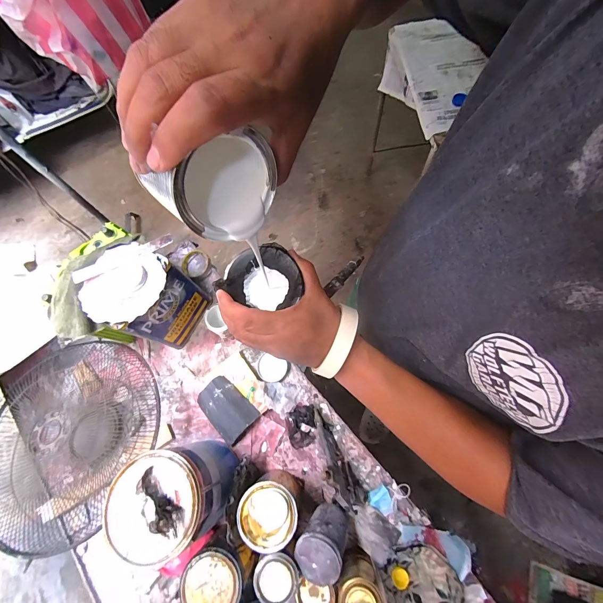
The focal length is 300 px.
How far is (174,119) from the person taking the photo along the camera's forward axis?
14.6 cm

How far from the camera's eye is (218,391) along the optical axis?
0.712m

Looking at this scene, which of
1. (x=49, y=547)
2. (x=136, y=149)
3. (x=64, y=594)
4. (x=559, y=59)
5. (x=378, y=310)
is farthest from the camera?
(x=64, y=594)

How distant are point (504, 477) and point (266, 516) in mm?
412

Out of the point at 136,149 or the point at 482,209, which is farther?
the point at 482,209

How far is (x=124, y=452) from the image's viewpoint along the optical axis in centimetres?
70.9

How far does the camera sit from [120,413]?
28.81 inches

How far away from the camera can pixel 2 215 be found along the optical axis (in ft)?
6.391

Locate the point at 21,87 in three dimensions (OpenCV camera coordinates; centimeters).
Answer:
(-150.6, -114.9, 161.3)

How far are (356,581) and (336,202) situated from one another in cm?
166.2

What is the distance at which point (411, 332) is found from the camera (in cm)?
34.4

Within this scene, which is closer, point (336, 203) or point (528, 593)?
point (528, 593)

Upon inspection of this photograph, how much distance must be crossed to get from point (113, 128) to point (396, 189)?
75.25 inches

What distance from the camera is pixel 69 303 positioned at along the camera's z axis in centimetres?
61.8

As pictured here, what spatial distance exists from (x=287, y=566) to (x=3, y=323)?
1900 millimetres

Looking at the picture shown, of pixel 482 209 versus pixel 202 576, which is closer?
pixel 482 209

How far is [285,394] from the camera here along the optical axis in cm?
70.3

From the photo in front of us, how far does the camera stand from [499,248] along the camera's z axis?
25.5 cm

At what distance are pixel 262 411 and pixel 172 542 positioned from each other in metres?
0.289

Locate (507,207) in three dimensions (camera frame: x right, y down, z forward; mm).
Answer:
(163, -75, 239)

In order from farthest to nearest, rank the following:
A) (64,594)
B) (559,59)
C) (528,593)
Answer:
(64,594), (528,593), (559,59)

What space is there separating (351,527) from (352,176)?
5.471 feet

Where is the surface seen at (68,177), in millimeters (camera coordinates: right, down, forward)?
(-1508, -799, 1943)
